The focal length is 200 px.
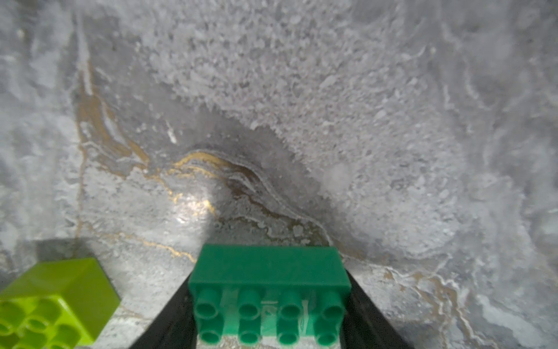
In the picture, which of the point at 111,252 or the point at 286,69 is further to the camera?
the point at 111,252

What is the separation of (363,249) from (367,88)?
0.069 meters

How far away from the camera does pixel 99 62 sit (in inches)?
2.57

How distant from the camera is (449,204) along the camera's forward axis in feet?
0.281

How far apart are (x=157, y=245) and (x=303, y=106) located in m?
0.090

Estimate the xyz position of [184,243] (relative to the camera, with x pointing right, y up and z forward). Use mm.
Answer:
(-41, -32, 93)

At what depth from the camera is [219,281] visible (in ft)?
0.234

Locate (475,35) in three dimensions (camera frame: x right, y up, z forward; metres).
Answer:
(0.066, 0.041, 0.063)

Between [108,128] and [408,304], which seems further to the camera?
[408,304]

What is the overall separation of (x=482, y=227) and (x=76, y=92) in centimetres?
17.5

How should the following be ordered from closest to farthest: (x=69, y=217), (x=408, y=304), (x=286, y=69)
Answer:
1. (x=286, y=69)
2. (x=69, y=217)
3. (x=408, y=304)

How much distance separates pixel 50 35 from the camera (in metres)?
0.063

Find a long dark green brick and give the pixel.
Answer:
(269, 265)

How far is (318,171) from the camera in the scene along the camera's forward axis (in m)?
0.080

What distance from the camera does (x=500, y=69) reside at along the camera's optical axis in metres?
0.066

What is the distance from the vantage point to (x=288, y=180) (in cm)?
8.1

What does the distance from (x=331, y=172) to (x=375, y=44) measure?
43 mm

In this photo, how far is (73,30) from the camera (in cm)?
6.2
